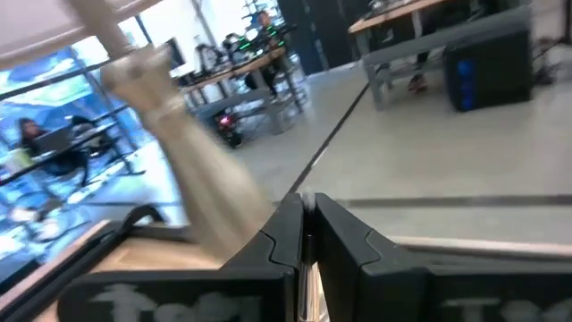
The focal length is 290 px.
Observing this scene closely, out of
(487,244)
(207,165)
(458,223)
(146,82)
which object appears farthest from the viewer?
(458,223)

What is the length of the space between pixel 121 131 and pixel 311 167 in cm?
313.8

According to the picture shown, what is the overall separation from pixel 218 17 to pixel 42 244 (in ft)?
11.245

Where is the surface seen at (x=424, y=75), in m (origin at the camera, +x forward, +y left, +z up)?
(3.053, -1.481, 0.874)

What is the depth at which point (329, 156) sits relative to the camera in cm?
237.6

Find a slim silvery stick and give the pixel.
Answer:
[307,286]

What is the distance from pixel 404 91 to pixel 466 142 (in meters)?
1.279

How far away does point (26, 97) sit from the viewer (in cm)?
350.4

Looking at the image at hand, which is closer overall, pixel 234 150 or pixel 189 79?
pixel 234 150

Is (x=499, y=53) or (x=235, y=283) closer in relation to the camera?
(x=235, y=283)

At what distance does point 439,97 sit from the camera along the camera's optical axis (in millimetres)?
2525

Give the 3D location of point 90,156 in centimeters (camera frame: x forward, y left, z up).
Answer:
(375.8, 252.8, 2.7)

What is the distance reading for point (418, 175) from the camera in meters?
1.729

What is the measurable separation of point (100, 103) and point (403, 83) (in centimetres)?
402.4

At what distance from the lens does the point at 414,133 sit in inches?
85.51

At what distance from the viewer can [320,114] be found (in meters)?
3.326

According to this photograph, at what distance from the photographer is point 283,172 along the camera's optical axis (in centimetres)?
242.2

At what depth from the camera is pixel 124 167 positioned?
409.0 centimetres
